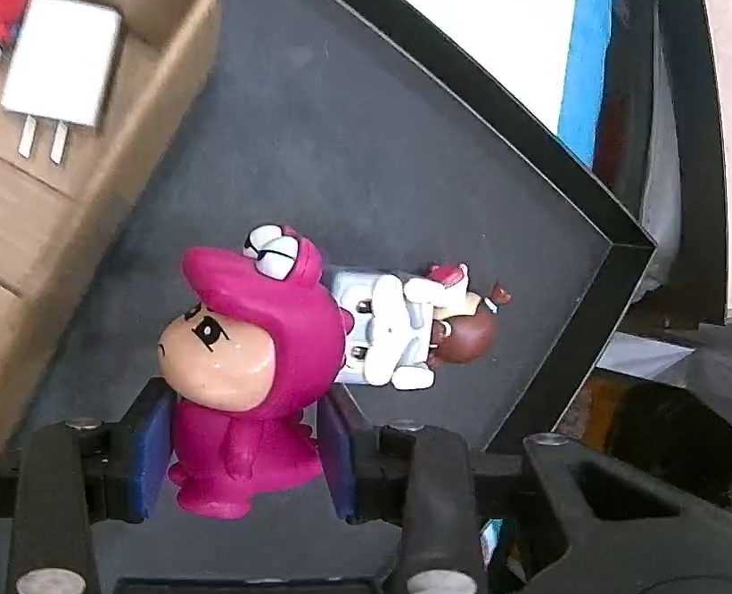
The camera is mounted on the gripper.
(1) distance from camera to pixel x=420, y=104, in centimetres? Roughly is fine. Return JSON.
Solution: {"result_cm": 30}
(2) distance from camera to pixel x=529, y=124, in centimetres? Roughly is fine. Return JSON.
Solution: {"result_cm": 29}
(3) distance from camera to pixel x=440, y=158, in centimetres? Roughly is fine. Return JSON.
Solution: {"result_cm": 30}
